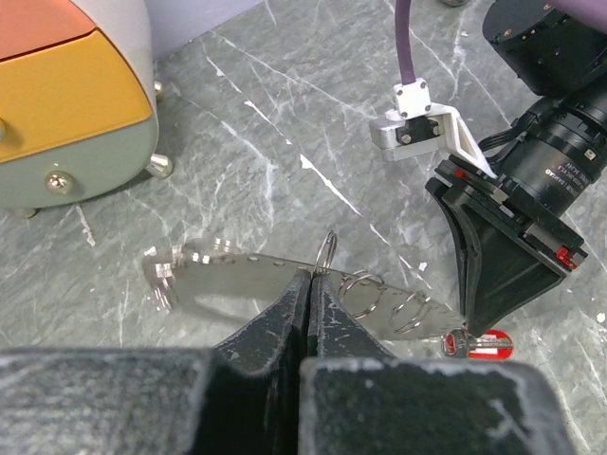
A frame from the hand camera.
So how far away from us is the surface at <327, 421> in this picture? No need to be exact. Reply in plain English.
The camera is 0.03 m from the surface at <327, 421>.
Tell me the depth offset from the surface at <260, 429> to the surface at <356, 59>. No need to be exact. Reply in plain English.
Depth difference is 0.44 m.
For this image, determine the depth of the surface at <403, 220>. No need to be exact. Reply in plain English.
Somewhere near 0.38 m.
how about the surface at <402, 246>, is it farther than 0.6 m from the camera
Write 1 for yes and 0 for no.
0
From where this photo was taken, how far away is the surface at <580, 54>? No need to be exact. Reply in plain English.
Its depth is about 0.21 m.
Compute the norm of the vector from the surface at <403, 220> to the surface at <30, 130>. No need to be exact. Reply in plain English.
My estimate is 0.33 m.
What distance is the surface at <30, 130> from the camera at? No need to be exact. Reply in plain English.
Close to 0.35 m.
